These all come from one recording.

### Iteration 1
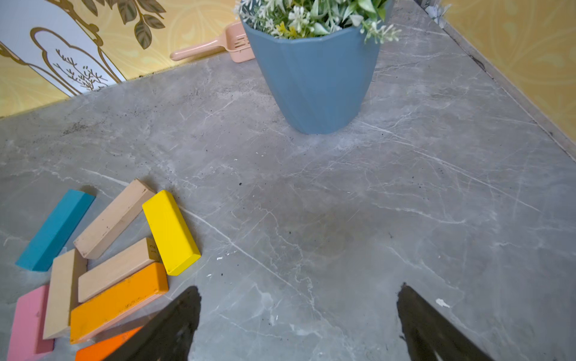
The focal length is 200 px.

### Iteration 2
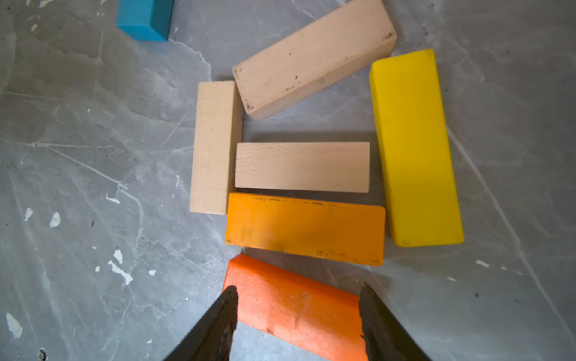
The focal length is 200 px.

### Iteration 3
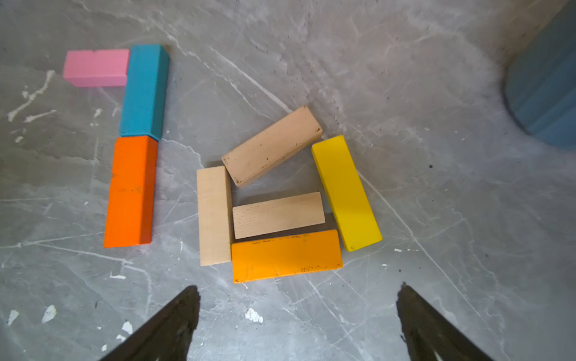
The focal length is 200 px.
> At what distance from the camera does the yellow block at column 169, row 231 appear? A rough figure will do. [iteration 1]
That's 22 cm.
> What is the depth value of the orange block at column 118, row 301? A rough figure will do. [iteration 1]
20 cm from the camera.
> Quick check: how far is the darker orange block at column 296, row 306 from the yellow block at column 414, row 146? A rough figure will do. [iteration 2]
It comes to 10 cm.
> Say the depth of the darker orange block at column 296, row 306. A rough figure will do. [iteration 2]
I'd estimate 11 cm.
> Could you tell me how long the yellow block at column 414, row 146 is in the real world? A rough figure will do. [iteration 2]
Roughly 9 cm.
